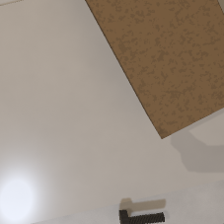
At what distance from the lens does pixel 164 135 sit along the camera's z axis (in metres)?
0.37

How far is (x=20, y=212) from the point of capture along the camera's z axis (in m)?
0.45

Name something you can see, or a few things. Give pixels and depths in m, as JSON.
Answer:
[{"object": "bolt", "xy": [137, 220], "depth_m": 0.452}, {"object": "box", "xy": [162, 20], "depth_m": 0.328}]

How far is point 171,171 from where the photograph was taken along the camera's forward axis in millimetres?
451

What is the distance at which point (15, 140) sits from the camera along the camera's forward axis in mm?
413

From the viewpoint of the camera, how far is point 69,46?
0.39 m
